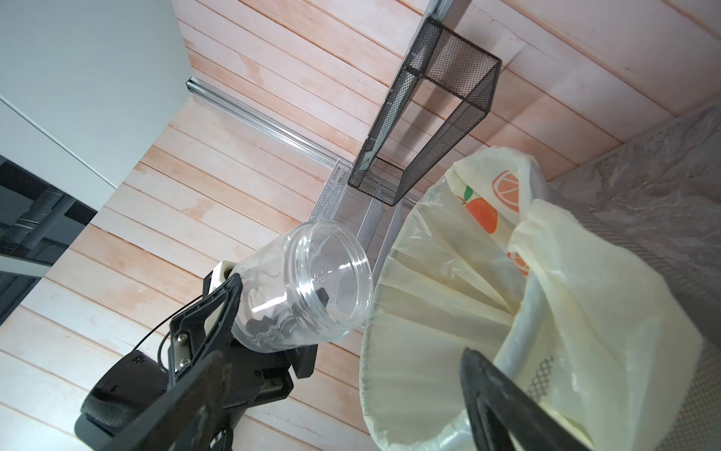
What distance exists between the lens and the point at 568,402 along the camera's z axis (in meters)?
0.116

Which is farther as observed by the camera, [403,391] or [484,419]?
[403,391]

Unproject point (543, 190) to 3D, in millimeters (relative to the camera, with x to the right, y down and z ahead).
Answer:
(117, -18, 149)

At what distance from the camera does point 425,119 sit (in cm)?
58.0

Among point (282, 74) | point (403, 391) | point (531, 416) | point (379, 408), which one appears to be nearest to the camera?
point (531, 416)

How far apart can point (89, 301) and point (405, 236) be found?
0.737 m

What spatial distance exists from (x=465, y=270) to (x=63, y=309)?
851 mm

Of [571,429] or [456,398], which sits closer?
[571,429]

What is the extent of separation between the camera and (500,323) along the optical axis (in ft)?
1.106

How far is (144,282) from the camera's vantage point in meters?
0.620

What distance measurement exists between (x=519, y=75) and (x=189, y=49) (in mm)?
814

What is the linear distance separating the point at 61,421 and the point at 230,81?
32.92 inches

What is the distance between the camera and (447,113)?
0.548 meters

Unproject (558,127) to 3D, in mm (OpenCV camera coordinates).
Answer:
(397, -165, 469)

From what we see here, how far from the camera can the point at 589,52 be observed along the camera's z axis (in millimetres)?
367

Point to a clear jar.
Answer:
[307, 285]

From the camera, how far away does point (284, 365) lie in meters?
0.224

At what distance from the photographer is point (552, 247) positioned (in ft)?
0.389
